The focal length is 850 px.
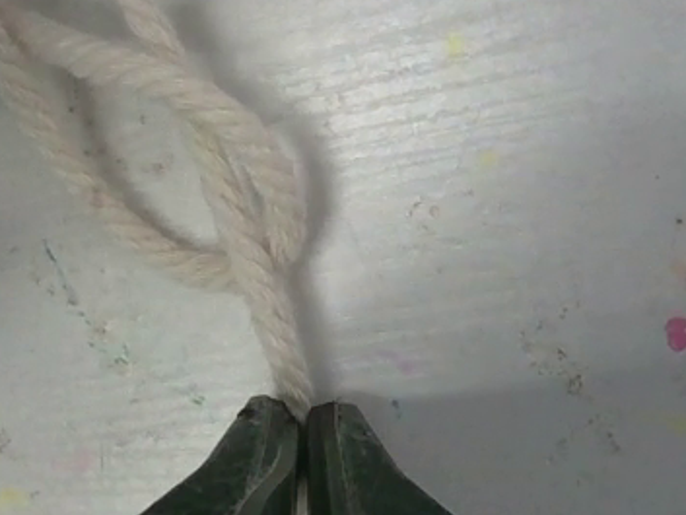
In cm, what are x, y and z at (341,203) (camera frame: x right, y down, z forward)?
(0.0, -0.9, 14.5)

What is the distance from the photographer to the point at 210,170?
145 millimetres

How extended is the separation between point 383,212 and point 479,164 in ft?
0.058

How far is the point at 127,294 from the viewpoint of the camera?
156 millimetres

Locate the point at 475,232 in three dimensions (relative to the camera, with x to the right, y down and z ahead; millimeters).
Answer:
(22, -4, 140)

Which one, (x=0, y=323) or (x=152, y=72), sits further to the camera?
(x=0, y=323)

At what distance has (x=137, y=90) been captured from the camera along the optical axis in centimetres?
14.5

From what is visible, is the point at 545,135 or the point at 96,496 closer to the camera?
the point at 545,135

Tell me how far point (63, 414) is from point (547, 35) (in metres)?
0.112

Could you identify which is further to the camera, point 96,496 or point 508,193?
point 96,496

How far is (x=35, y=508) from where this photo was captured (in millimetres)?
167

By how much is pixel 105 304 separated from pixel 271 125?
1.82 inches

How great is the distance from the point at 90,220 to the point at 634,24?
3.88 inches

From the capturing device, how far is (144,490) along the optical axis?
16.0cm

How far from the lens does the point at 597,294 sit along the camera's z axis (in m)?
0.137

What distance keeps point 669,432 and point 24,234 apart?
12.1cm

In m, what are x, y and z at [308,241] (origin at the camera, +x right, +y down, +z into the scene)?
(-0.006, -0.003, 0.147)

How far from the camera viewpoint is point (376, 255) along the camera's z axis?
0.475ft

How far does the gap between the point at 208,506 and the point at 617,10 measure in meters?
0.095

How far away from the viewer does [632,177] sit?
13.4 centimetres

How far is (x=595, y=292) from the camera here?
137 millimetres
